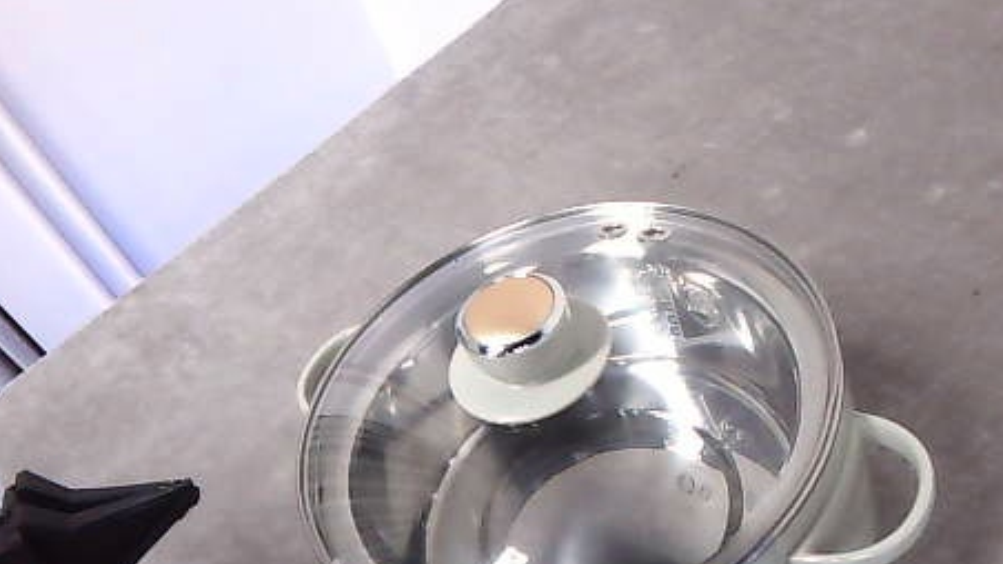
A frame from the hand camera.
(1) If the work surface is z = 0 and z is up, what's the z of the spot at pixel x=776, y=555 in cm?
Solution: Its height is 12.5 cm.
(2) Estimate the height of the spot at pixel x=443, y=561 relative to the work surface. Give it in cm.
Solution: It's 5.1 cm up.
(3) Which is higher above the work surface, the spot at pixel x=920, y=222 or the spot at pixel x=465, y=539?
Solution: It's the spot at pixel x=465, y=539.
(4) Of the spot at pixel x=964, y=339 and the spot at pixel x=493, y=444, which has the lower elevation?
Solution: The spot at pixel x=964, y=339 is lower.
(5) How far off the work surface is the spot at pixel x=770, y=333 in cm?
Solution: Its height is 11.6 cm.
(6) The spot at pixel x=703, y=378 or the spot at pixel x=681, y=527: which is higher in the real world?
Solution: It's the spot at pixel x=703, y=378.
